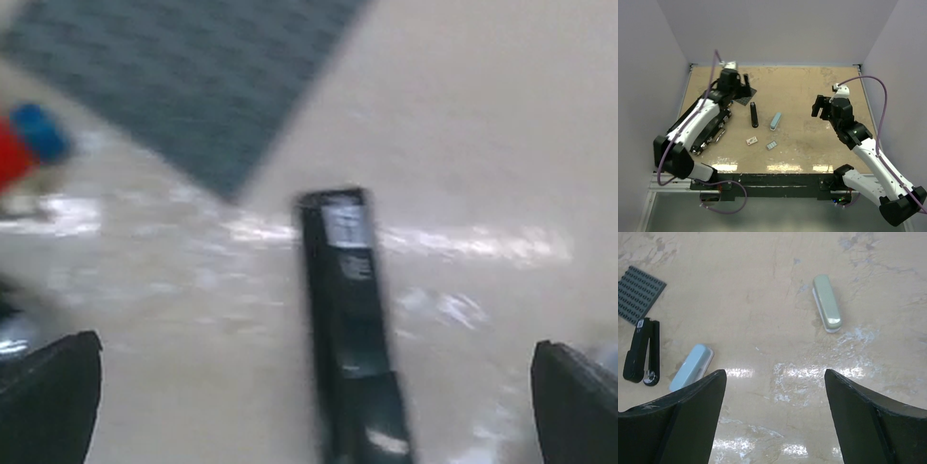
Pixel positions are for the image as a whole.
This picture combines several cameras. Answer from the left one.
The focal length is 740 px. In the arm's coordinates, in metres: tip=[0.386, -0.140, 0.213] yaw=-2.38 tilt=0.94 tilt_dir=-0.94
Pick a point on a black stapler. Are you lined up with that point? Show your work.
Black stapler: at (354, 352)
Where the gripper would land if it went straight down: (253, 321)
Offset right in the image ≈ 0.038 m
Offset up in the image ≈ -0.011 m
Image right, in the arm's axes = (cos(yaw), sin(yaw)) = (cos(-2.38), sin(-2.38)) = (-0.724, -0.690)
Image up, in the arm's axes = (-sin(yaw), cos(yaw)) = (0.690, -0.724)
Move = offset right × image right + offset up × image up = 0.038 × (-0.724, -0.690) + (-0.011) × (0.690, -0.724) = (-0.035, -0.018) m
New position = tip + move = (0.386, -0.140) + (-0.035, -0.018) = (0.351, -0.158) m
Distance to move = √((-0.035)² + (-0.018)²) = 0.039 m
Lined up (within 0.02 m)? 0.039 ≥ 0.02, so no
